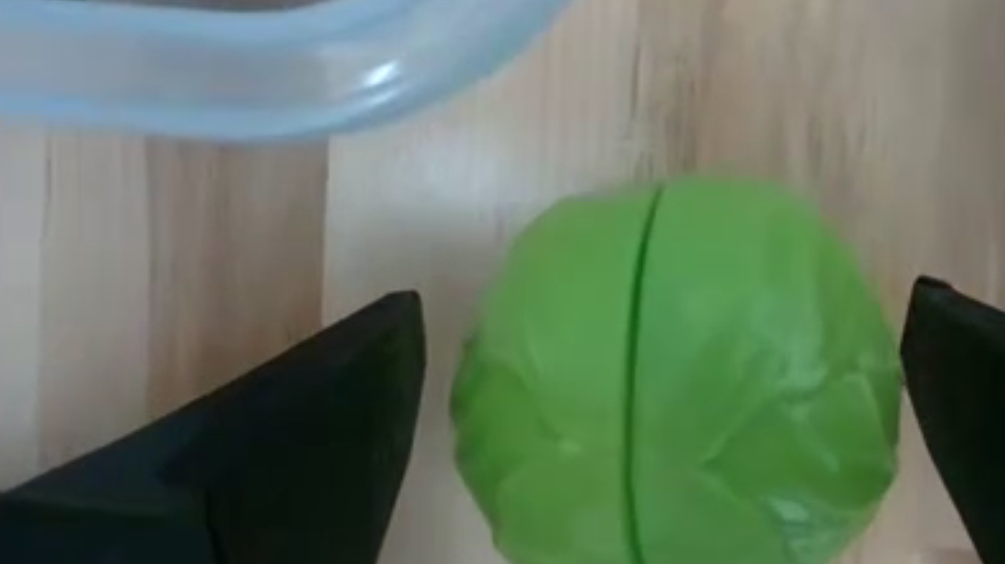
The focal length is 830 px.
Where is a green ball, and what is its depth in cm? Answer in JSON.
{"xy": [679, 384], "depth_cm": 8.0}
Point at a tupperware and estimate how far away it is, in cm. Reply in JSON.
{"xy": [315, 47], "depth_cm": 5.1}
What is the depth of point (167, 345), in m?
0.122
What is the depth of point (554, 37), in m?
0.118
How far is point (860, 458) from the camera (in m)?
0.082
